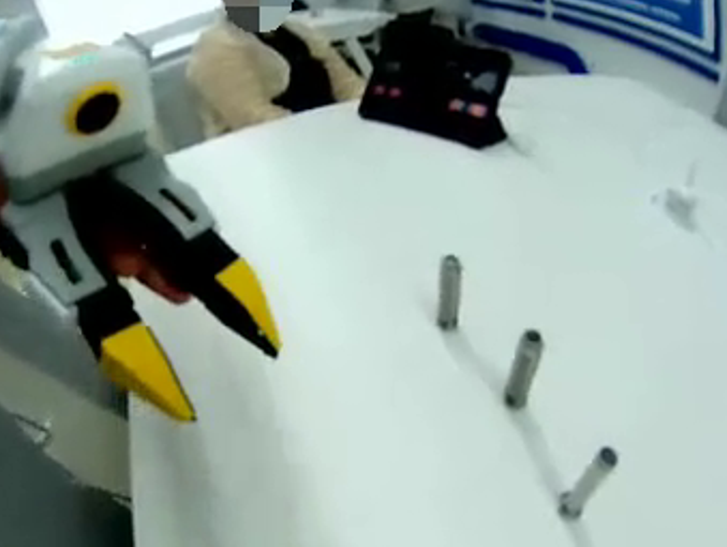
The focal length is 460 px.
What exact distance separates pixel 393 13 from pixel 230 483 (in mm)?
2342

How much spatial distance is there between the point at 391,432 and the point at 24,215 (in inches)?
9.08

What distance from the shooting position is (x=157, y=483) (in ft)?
0.774

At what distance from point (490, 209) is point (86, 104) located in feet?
1.251

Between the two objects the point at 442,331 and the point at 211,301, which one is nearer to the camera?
the point at 211,301

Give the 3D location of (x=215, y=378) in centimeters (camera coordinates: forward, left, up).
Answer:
(30.2, 10.5, -7.4)

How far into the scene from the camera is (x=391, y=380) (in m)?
0.290

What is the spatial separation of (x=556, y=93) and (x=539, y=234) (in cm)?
53.9

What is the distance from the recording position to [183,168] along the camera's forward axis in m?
0.635

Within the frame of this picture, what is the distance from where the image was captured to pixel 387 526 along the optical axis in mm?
212

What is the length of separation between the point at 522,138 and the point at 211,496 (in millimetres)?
582

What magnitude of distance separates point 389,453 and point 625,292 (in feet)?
0.824

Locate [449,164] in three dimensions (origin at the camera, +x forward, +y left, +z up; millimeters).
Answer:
(535, -107, 135)

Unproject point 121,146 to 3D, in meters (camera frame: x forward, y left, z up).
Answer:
(0.186, 0.108, 0.065)

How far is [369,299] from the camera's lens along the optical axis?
35.4 centimetres

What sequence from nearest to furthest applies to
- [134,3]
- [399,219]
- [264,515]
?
[264,515] → [399,219] → [134,3]

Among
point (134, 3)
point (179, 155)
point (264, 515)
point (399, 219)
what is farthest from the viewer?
point (134, 3)

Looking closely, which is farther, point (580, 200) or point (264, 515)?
point (580, 200)

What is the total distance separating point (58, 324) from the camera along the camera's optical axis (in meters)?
0.281

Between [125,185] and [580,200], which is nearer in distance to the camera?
[125,185]

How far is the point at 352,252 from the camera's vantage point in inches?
15.98

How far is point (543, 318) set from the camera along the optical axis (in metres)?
0.325

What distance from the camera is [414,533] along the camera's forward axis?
0.208 m
